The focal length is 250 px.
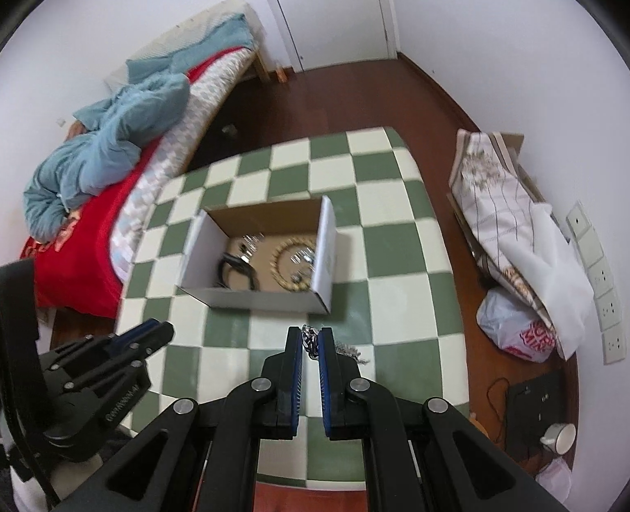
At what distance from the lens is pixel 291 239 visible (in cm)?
35.9

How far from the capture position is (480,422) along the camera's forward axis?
1.566 ft

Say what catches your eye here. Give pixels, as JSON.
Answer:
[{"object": "chunky silver curb-link chain", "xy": [311, 340]}]

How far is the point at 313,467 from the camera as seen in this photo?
208 mm

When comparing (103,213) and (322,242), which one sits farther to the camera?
(103,213)

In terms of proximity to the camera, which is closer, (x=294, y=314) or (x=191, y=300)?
(x=294, y=314)

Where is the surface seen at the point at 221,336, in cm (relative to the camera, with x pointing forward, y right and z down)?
(31.4, -12.7, 10.8)

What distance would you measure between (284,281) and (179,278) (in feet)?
0.454

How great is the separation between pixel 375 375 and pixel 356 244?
0.170m

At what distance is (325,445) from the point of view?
0.220 metres

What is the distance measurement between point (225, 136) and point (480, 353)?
1.766 m

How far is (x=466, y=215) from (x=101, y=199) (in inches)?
42.00

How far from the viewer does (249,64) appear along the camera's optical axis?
1347mm

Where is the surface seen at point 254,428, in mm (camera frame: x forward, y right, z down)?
(58, -17, 49)

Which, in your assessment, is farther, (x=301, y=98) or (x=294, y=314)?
(x=301, y=98)

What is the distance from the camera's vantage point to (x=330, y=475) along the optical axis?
199 mm

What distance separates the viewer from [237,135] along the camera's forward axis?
1.450 metres

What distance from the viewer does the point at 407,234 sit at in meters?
0.325
